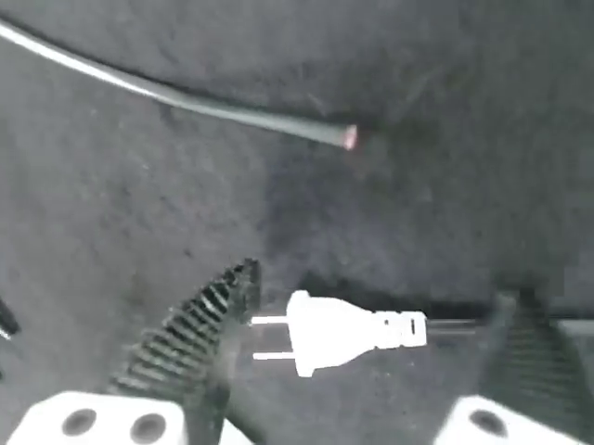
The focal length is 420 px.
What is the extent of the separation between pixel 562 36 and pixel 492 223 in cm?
4.5

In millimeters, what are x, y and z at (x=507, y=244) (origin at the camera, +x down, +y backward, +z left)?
(7, -109, -55)

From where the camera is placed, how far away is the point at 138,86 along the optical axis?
121 mm

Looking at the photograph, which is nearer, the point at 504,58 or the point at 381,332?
the point at 504,58

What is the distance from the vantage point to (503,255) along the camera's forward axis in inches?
4.34

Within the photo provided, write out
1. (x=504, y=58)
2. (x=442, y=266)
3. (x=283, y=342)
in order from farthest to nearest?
(x=283, y=342) → (x=442, y=266) → (x=504, y=58)

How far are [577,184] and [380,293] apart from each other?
0.056 metres

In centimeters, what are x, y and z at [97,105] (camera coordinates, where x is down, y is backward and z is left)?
(-3.3, -12.7, 5.8)

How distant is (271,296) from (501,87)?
8.6cm

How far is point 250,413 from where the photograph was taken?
154mm

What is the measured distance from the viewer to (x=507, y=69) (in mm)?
96

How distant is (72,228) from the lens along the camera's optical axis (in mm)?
146

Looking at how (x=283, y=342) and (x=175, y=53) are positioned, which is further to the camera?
(x=283, y=342)

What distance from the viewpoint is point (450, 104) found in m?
0.101

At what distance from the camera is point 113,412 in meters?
0.074

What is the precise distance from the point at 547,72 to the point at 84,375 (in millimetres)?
186

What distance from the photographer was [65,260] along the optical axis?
151 millimetres

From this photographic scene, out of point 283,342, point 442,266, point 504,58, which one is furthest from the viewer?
point 283,342

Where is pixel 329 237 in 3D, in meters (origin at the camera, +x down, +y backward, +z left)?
(0.006, -0.121, -0.011)

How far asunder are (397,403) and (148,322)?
0.292ft

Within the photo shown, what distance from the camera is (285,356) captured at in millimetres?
141

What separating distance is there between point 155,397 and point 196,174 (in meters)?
0.065

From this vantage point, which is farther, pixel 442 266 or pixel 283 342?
pixel 283 342
